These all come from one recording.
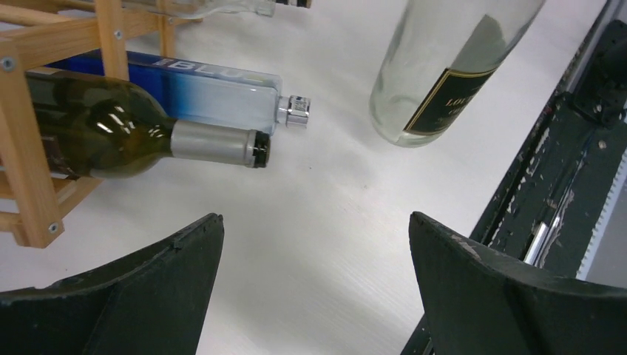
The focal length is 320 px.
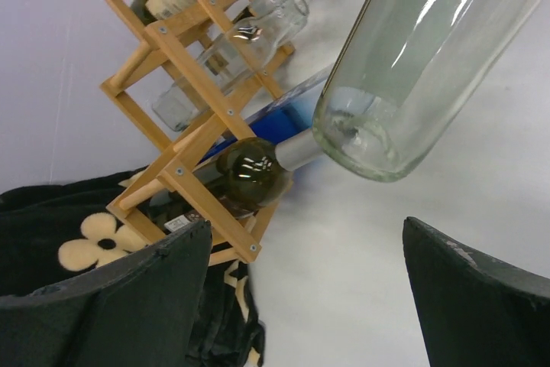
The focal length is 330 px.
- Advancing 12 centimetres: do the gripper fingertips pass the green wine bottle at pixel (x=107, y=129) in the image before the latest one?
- yes
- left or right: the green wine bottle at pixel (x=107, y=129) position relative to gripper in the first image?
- left
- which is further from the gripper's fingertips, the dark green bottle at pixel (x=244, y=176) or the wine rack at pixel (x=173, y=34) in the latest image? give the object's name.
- the wine rack
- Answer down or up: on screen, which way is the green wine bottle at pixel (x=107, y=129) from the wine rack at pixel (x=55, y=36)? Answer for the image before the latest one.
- down
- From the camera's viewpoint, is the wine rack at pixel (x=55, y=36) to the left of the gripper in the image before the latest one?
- yes
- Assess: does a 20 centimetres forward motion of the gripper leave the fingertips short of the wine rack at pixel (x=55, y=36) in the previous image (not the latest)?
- no
